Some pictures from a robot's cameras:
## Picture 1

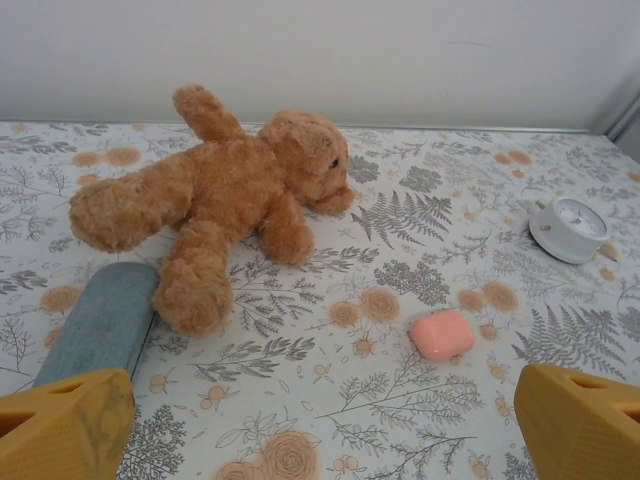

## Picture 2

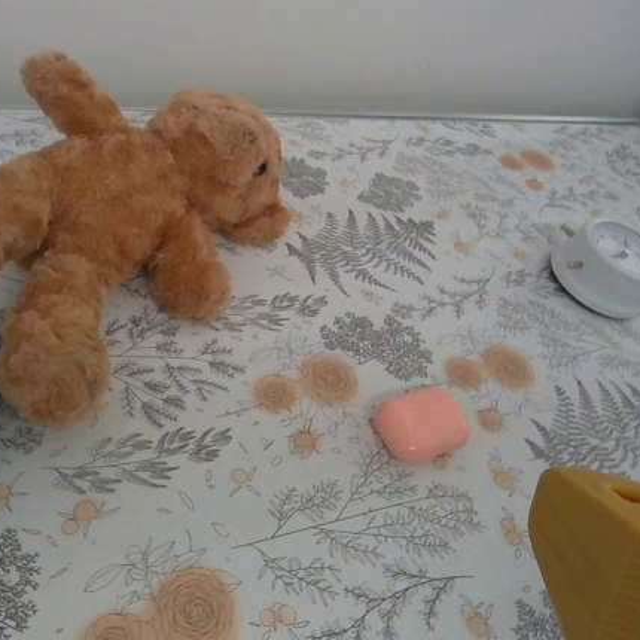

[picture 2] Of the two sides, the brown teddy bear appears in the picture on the left.
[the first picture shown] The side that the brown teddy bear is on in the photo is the left.
